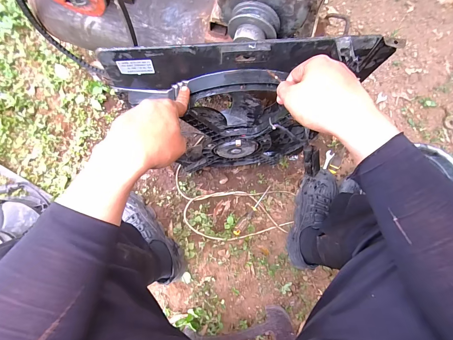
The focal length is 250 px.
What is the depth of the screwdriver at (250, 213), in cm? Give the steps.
Edge pixels: (270, 187), (233, 233)
True span across the line of sight: about 18.2 cm
Span in pixels = sqrt((270 - 233)^2 + (233 - 187)^2) = 59 px
Distance = focal length * true span / span in pixels = 250 * 18.2 / 59 = 77.1 cm
